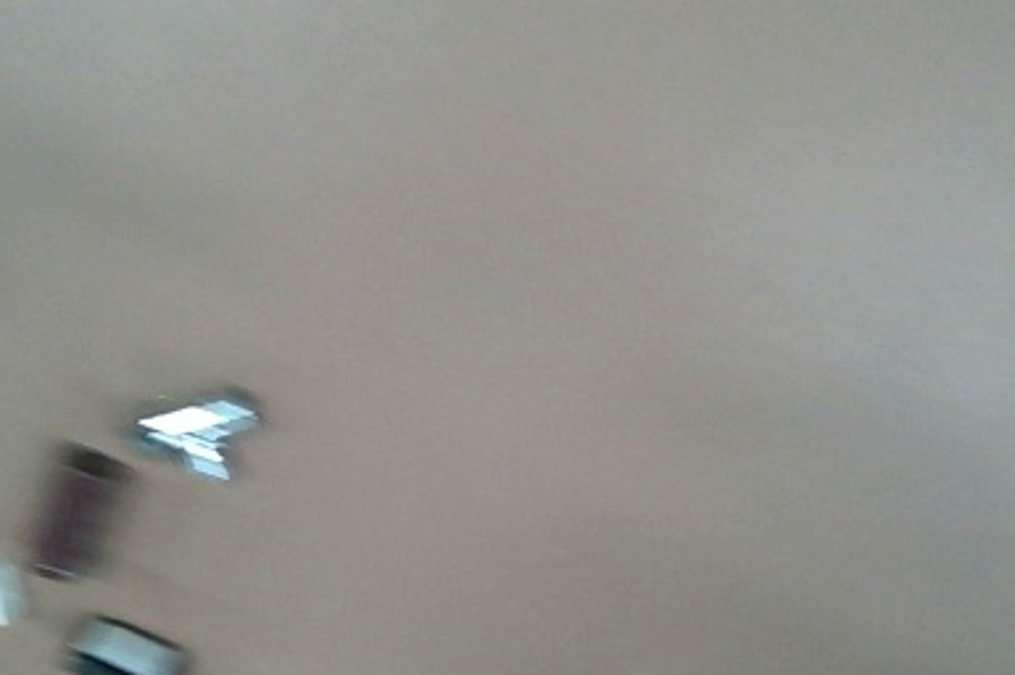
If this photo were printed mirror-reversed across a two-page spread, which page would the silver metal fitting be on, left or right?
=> right
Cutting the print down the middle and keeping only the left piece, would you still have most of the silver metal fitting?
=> yes
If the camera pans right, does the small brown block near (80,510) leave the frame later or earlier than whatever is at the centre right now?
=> earlier
